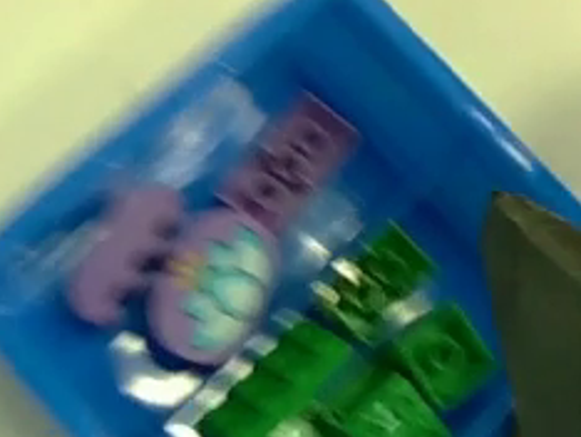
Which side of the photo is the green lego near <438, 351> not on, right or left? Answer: Left.
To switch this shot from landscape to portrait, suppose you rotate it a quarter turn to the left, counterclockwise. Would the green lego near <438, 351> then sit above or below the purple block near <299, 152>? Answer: Above.
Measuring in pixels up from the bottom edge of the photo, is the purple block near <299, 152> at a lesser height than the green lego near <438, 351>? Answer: No.
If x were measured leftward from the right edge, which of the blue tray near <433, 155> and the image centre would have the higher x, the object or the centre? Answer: The centre.
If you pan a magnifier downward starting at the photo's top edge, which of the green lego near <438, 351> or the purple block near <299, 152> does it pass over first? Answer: The purple block.
